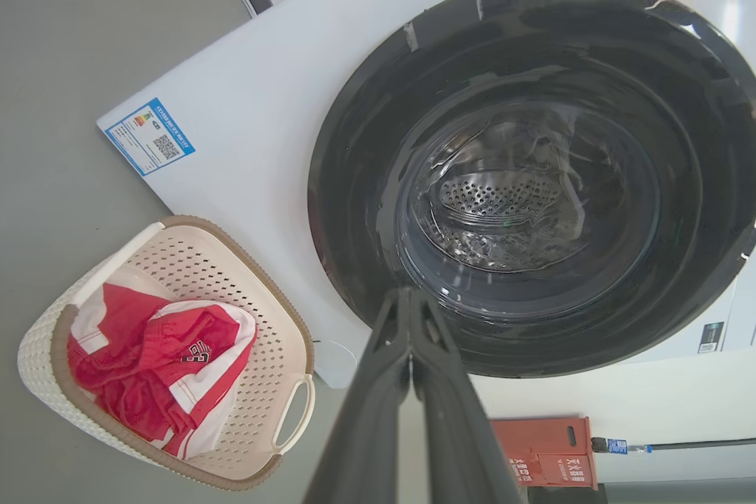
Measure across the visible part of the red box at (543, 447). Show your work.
True size ≈ 29.1 cm
Endpoints: (543, 418), (545, 485)
Apparent size = √((545 - 543)² + (485 - 418)²) = 67 px
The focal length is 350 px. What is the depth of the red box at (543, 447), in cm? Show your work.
Distance from the camera = focal length × true size / apparent size = 350 × 29.1 / 67 = 152.0 cm
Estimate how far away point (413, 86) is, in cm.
31.3
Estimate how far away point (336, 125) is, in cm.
34.3
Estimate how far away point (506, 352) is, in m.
0.505
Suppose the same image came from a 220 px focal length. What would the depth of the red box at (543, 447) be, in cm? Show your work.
Distance from the camera = focal length × true size / apparent size = 220 × 29.1 / 67 = 95.6 cm
